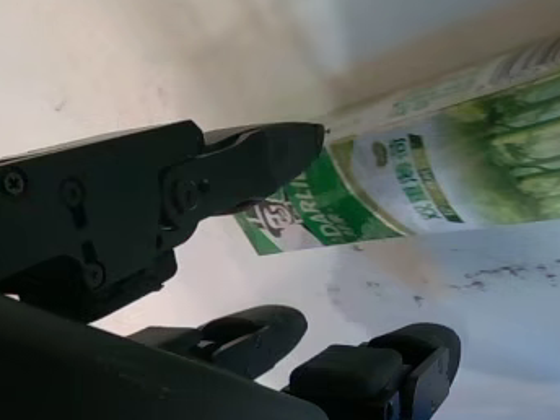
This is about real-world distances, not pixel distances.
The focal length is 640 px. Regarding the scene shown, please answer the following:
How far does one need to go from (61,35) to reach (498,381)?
241mm

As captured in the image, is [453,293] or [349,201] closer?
[349,201]

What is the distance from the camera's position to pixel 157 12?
244 millimetres

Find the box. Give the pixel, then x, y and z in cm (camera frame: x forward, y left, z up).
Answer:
(520, 145), at (14.2, -5.3, 1.4)

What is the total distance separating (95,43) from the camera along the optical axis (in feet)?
0.911

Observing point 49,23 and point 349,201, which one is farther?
point 49,23

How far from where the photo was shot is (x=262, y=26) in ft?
0.711

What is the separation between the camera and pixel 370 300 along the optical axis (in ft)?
0.908

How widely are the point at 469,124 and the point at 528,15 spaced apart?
0.121ft

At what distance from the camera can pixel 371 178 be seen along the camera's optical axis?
17.2 centimetres

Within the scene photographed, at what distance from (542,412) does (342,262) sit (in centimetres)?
10.2

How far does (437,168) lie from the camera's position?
15.9 cm

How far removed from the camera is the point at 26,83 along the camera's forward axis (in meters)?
0.334

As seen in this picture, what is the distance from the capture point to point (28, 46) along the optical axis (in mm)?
311

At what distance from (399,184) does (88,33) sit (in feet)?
0.561

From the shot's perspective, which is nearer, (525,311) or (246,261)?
(525,311)

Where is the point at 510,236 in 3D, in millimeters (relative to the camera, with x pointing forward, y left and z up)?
(209, -76, -9)

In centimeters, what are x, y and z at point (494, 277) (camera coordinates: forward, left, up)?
(22.5, -7.6, -2.4)
